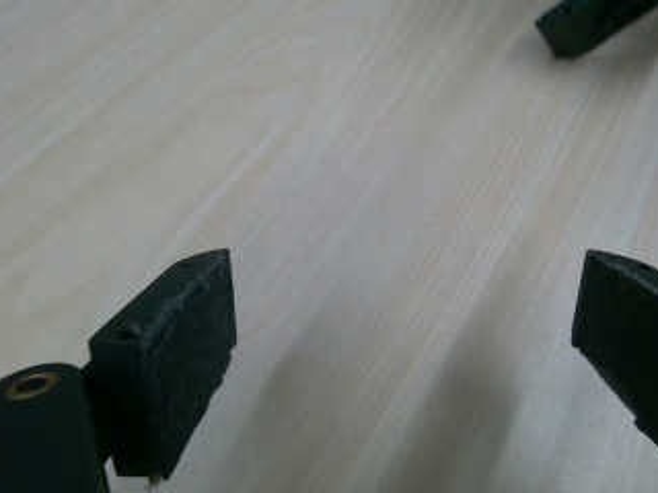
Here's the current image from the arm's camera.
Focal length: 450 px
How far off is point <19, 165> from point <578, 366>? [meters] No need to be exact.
That's roughly 0.19 m.
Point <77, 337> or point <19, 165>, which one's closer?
Point <77, 337> is in front.
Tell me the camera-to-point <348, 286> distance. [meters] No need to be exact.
Looks like 0.13 m.
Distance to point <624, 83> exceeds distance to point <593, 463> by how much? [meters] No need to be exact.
I'd say 0.06 m.
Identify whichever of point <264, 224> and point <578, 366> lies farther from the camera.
Point <264, 224> is the farther one.
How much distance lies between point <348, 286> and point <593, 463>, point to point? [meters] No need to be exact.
About 0.08 m.
